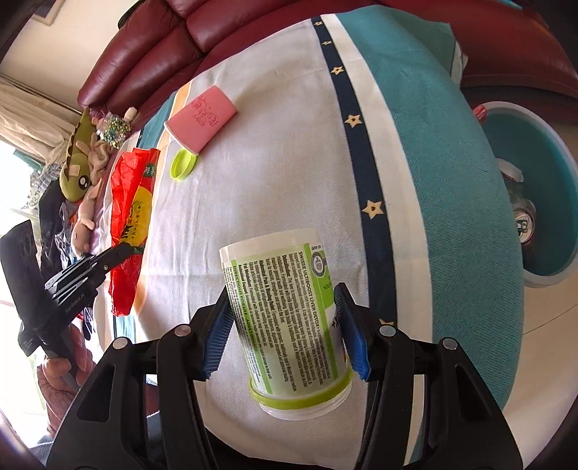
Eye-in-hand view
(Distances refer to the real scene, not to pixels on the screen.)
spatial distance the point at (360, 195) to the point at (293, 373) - 136 mm
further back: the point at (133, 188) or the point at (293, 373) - the point at (133, 188)
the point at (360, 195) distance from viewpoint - 167 mm
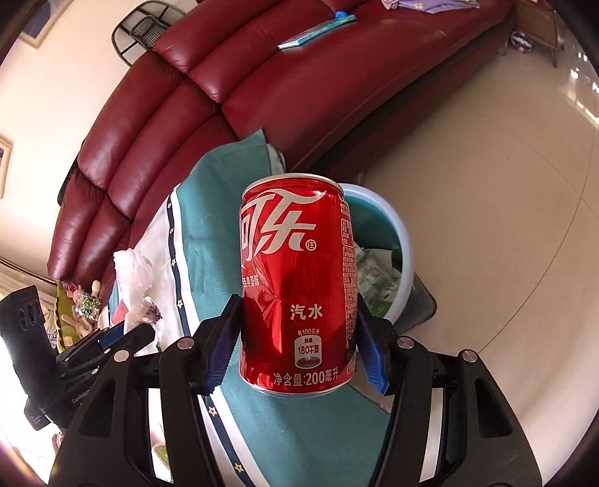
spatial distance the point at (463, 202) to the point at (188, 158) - 951 mm
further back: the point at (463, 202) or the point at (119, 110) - the point at (119, 110)
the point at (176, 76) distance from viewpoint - 721 mm
